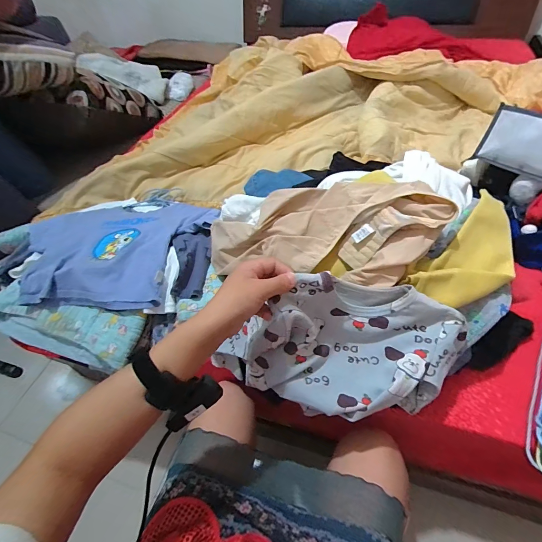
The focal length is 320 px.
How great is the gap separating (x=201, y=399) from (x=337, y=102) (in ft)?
4.084

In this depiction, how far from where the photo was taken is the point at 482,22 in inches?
73.02

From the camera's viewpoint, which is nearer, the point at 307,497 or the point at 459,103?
the point at 307,497

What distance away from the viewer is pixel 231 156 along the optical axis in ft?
3.551

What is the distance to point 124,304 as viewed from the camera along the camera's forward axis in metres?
0.587

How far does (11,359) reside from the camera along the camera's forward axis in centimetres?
142.8

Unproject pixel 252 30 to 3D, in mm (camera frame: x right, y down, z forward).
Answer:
(-121, -1610, 2126)

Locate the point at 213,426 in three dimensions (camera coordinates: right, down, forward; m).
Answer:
(-0.101, 0.273, 0.558)

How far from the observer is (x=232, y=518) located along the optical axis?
491 mm

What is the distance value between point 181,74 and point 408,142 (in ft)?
5.085

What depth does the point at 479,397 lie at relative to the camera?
52.8cm

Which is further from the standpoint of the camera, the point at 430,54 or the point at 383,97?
the point at 430,54

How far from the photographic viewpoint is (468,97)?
1117 mm

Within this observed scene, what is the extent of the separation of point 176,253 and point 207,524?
44.2cm

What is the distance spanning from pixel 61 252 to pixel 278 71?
1035 mm

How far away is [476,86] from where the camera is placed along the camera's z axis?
1.092 metres

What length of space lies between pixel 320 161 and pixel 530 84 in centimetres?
94.0

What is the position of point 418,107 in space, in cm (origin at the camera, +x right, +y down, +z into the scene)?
(53.0, -58.8, 114.1)

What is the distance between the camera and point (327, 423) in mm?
713

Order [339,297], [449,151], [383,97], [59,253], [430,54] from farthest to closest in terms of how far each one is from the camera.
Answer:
[430,54] → [383,97] → [449,151] → [59,253] → [339,297]

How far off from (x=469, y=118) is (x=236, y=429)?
1282 mm

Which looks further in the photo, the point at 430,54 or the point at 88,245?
the point at 430,54

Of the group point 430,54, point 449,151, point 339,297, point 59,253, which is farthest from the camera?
point 430,54
